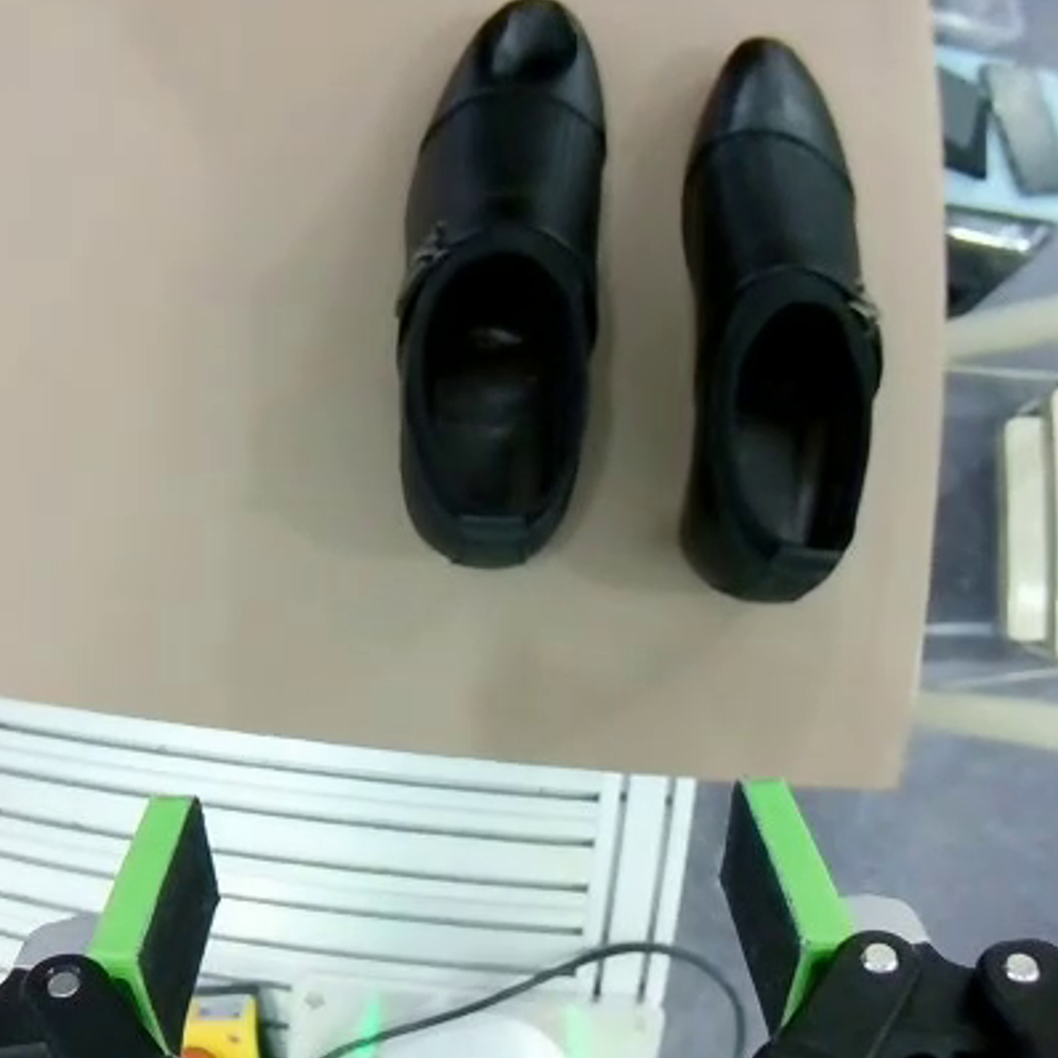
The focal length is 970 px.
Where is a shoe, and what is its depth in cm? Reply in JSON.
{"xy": [503, 198], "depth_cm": 37.1}
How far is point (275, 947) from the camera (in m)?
0.580
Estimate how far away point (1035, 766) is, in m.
1.323
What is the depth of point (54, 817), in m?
0.582
